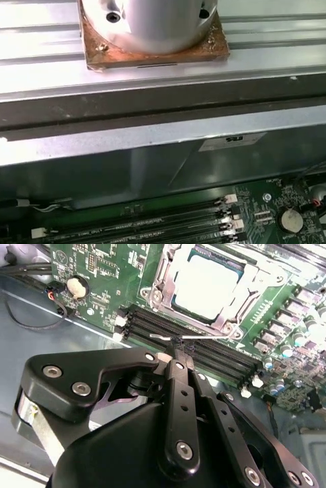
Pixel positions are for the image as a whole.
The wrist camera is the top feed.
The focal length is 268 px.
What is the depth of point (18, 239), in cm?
20.0
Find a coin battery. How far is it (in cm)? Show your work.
Pixel: (290, 220)
Opposite edges: (281, 212), (300, 230)
Size in the image = √((300 − 281)² + (230 − 212)²) = 26 px
Actual size ≈ 2.1 cm
Distance from the camera = focal length × actual size ÷ size in the image = 268 × 2.1 ÷ 26 = 21.6 cm
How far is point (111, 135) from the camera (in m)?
0.08
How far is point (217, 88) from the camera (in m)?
0.08
